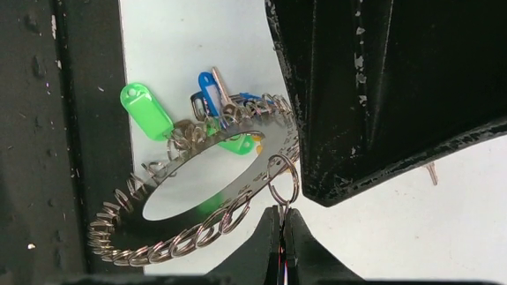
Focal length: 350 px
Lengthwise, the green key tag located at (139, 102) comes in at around 1.8 in.
